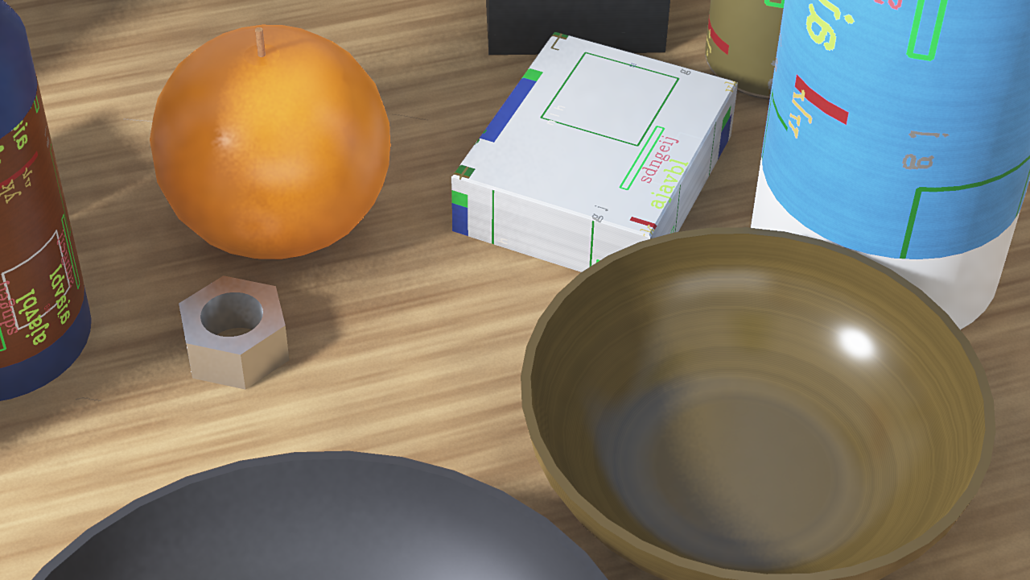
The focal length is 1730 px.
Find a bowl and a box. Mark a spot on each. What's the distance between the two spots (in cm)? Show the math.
Bowl: at (756, 408), depth ≈ 55.5 cm
Box: at (592, 154), depth ≈ 60.7 cm
Offset across the image ≈ 9.9 cm
Depth offset = 60.7 - 55.5 = 5.2 cm
Total distance = √(offset across the image² + depth offset²) = √(9.9² + 5.2²) = 11.2 cm
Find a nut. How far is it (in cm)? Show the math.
Pixel: (228, 313)
Edge pixels: (186, 341), (284, 323)
Apparent size = √((284 - 186)² + (341 - 323)²) = 100 px
Physical size ≈ 3.2 cm
Distance from the camera = focal length · physical size / apparent size = 1730 · 3.2 / 100 = 55.4 cm
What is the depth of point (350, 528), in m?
0.495
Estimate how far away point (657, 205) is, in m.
0.589
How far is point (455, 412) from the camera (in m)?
0.558
